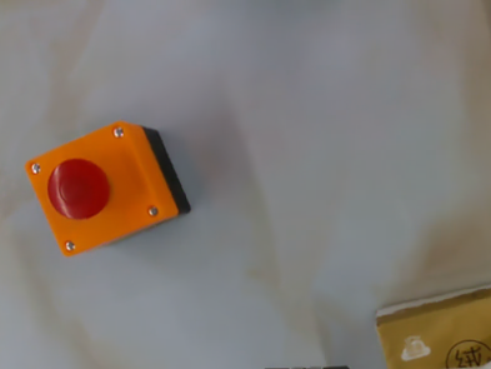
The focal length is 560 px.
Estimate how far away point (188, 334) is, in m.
0.459
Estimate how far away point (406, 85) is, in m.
0.426
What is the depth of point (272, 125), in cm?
43.8
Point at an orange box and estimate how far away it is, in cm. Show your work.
Location: (104, 179)
Edges: (45, 213), (169, 159)
Apparent span = sqrt((169 - 45)^2 + (213 - 159)^2) = 135 px
Physical span: about 9.5 cm
Depth = focal length * physical span / apparent span = 560 * 9.5 / 135 = 39.4 cm
